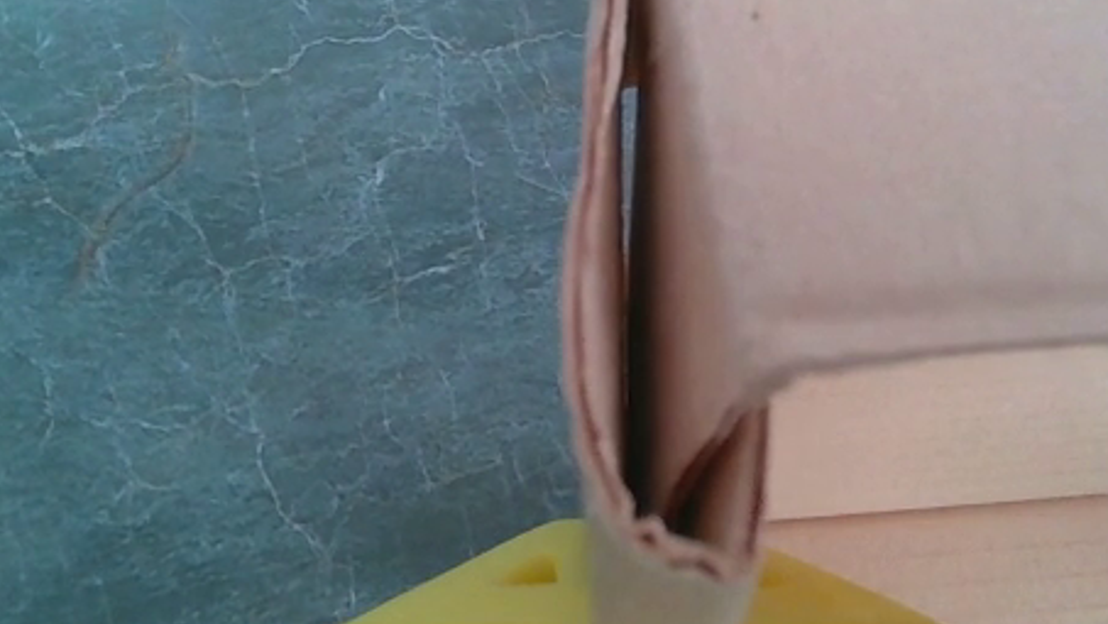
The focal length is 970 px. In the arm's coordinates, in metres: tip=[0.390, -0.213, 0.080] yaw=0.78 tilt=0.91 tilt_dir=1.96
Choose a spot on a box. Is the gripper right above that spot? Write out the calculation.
Box: at (1008, 267)
Going straight down, the gripper lands at: (461, 584)
Gap right in the picture ≈ 0.005 m
Gap up in the picture ≈ 0.018 m
Picture right, in the arm's axes = (cos(yaw), sin(yaw)) = (cos(0.78), sin(0.78)) = (0.711, 0.703)
Picture up, in the arm's axes = (-sin(yaw), cos(yaw)) = (-0.703, 0.711)
Move = gap right × picture right + gap up × picture up = 0.005 × (0.711, 0.703) + 0.018 × (-0.703, 0.711) = (-0.009, 0.016) m
New position = tip + move = (0.390, -0.213) + (-0.009, 0.016) = (0.381, -0.197) m
Length of the move = √((-0.009)² + 0.016²) = 0.018 m
Lined up (within 0.02 m)? 0.018 < 0.02, so yes
